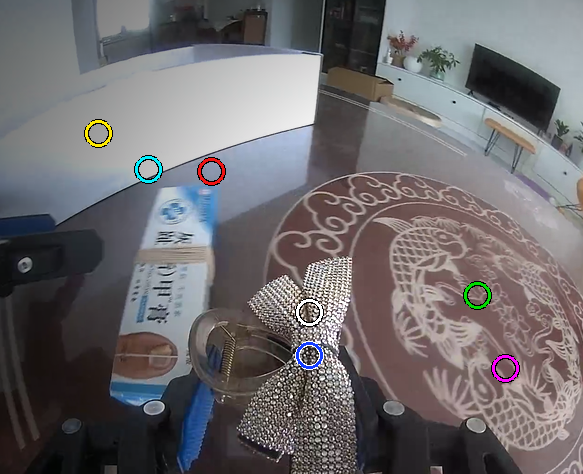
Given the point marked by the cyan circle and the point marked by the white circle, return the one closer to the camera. point marked by the white circle
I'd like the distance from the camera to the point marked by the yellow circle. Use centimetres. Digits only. 17.8
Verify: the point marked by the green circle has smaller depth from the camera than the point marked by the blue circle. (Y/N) N.
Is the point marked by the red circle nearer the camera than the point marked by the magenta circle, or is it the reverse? point marked by the magenta circle
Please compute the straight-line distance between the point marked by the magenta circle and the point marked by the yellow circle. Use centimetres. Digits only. 31.9
